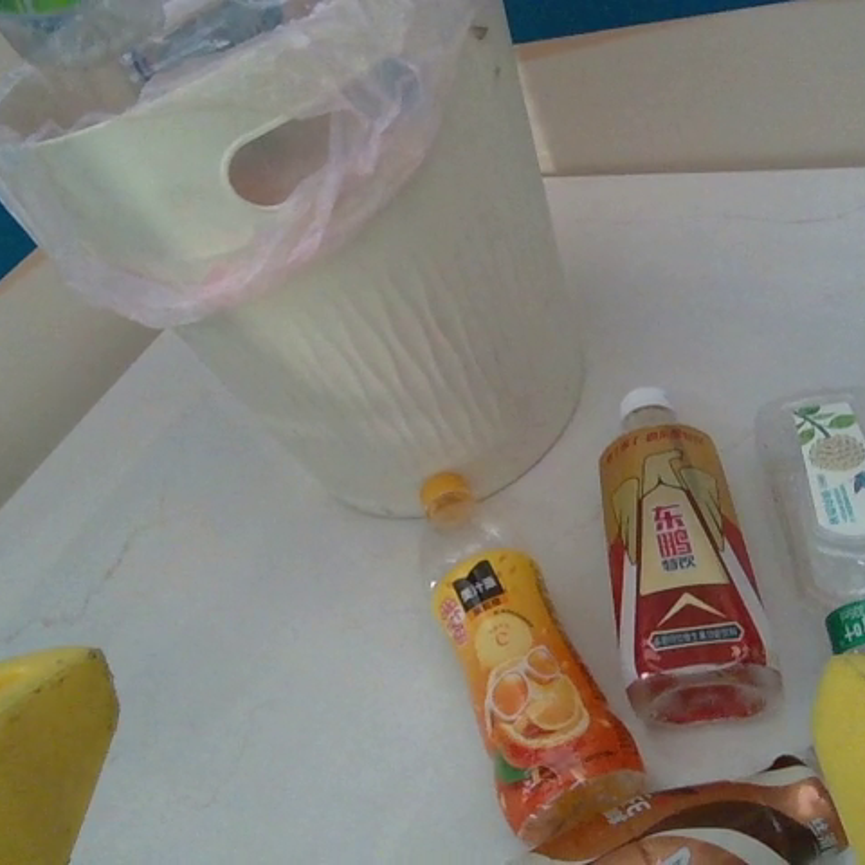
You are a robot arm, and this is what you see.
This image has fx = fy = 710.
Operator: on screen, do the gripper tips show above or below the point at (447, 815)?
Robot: In the photo, the gripper tips are above the point at (447, 815).
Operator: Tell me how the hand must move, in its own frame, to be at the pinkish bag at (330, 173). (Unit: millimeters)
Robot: In the end effector's own frame, reaching the pinkish bag at (330, 173) takes a move of 51 mm to the left, 39 mm up and 220 mm forward.
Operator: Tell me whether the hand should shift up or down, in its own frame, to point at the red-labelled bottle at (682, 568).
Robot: In the tool frame, pointing straight at the red-labelled bottle at (682, 568) requires the gripper to move down.
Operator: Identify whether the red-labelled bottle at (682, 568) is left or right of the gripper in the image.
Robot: The answer is right.
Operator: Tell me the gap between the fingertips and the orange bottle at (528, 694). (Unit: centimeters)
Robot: 23.4 cm.
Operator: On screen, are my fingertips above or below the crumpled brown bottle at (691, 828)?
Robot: The fingertips appear above the crumpled brown bottle at (691, 828) in the photo.
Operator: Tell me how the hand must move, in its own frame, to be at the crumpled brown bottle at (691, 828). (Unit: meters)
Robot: Move the gripper 0.088 m to the right, 0.180 m down and 0.101 m forward.
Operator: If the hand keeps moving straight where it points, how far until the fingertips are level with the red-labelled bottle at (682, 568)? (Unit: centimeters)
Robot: I'd say 18.9 cm.
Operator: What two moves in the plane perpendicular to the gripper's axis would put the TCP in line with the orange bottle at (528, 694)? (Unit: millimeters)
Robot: In the tool frame, pointing the fingers straight at the orange bottle at (528, 694) calls for a shift of 31 mm to the right and 170 mm down.
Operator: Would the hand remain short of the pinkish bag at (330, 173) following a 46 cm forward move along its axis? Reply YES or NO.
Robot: NO
